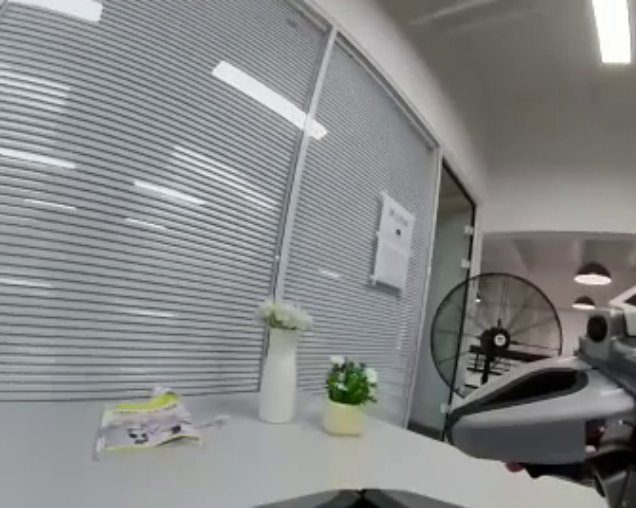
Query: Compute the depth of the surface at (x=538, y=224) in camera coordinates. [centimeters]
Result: 230.0 centimeters
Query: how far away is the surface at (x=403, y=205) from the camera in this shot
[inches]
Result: 67.5 inches
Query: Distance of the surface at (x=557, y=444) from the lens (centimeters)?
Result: 9.0 centimeters
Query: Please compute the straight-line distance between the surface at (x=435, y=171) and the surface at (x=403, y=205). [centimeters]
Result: 53.3 centimeters
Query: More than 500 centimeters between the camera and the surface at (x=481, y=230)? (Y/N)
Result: N
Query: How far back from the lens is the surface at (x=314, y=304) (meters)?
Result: 1.201 meters
